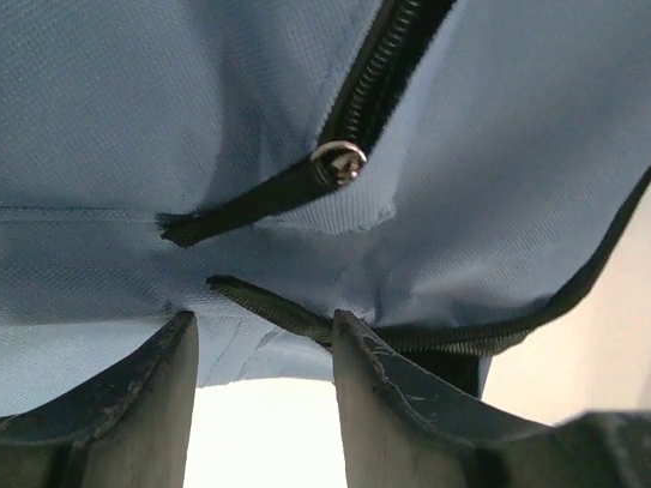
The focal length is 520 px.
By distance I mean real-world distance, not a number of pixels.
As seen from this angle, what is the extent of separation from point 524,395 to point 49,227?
29.9cm

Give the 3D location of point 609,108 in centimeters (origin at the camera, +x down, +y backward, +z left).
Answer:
(-4.5, -18.5, -9.5)

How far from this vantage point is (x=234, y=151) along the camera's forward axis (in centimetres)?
12.8

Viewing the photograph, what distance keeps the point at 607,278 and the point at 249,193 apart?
0.925 feet

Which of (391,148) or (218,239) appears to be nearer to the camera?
(391,148)

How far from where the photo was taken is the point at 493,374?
0.311m

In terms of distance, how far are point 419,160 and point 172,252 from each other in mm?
81

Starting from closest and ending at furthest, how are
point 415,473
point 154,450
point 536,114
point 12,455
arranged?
point 12,455 < point 415,473 < point 154,450 < point 536,114

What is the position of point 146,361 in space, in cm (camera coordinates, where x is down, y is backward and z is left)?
(2.4, -10.0, 3.6)

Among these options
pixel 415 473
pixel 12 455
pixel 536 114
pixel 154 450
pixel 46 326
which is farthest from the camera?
pixel 536 114

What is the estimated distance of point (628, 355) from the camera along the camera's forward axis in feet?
1.215

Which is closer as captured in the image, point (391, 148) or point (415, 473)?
point (415, 473)

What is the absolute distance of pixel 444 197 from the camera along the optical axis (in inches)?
6.78

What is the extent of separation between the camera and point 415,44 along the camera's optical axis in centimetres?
10.7

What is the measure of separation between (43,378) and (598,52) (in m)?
0.204

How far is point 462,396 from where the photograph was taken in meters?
0.089

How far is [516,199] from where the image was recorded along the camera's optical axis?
0.583ft

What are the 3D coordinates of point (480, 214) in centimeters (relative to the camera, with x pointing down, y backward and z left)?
(-1.0, -17.4, -5.0)

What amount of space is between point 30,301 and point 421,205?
0.119 m

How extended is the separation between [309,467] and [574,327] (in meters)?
0.186

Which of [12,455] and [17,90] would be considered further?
[17,90]

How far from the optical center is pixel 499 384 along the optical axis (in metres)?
0.316

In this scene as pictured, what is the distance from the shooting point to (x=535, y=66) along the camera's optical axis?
170 millimetres
